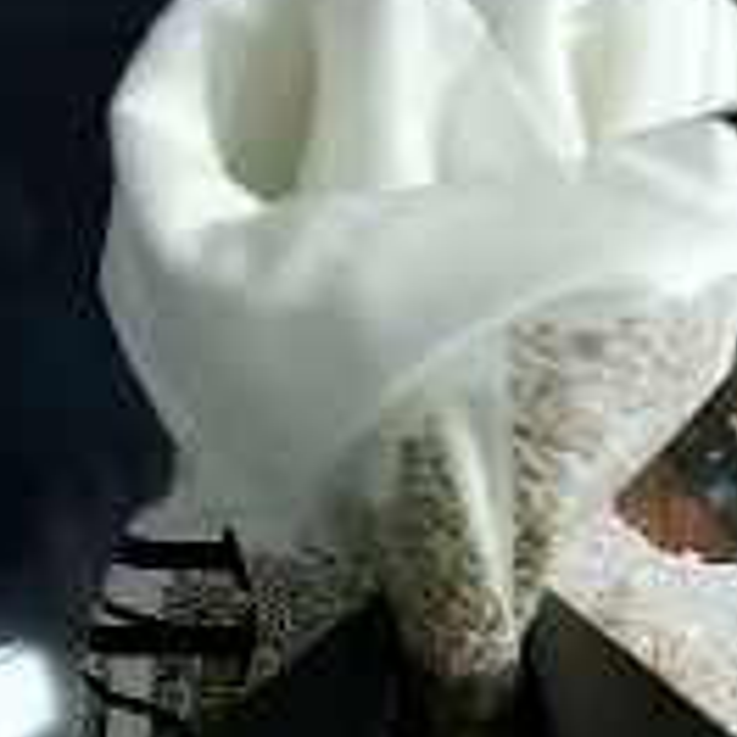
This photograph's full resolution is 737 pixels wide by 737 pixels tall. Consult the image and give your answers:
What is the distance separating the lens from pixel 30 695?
21.0 centimetres

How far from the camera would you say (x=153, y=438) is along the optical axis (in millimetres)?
217

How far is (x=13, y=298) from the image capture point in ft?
0.619

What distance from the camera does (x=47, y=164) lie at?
186 millimetres

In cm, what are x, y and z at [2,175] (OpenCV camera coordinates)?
(-4.9, -2.6, 18.2)

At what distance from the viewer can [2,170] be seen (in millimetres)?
182

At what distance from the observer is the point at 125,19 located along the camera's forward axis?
189mm

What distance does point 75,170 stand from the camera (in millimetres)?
190

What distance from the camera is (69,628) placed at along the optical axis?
0.213 meters

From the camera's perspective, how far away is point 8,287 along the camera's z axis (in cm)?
18.8
